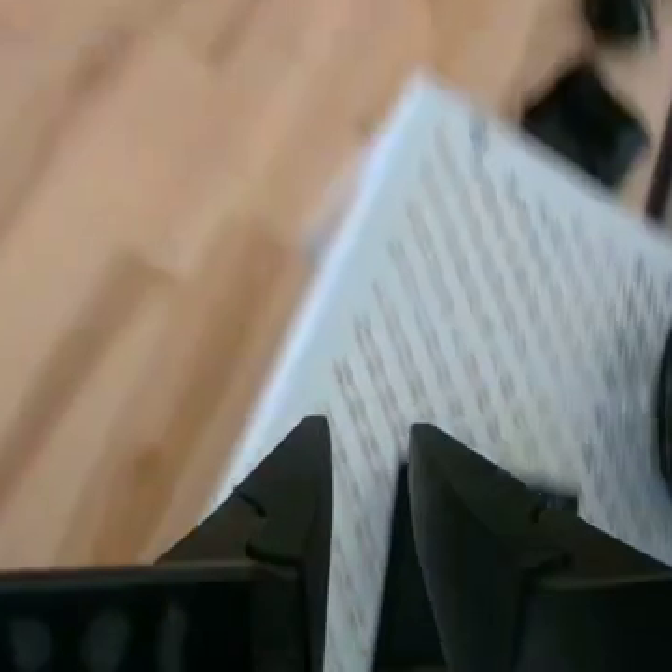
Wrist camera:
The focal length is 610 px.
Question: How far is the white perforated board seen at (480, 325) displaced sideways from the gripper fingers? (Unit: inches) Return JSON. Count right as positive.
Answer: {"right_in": 1.8}

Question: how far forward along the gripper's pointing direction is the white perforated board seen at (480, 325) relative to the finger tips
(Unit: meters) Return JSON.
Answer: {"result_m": 0.104}

